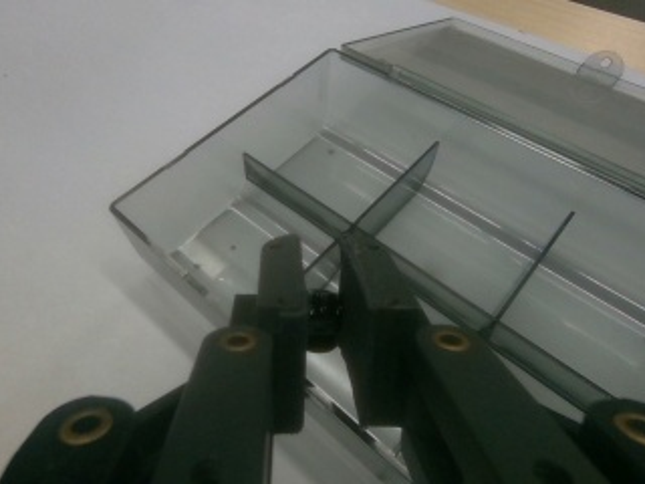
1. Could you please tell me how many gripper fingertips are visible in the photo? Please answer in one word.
Two
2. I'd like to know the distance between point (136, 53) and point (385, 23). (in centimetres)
About 16.5 cm.
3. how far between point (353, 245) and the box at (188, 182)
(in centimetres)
Estimated: 9.8 cm.
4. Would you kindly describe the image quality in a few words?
Slightly blurry, soft and grainy
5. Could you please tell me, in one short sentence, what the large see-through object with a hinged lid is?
It is an open, clear plastic storage box with dividers inside.
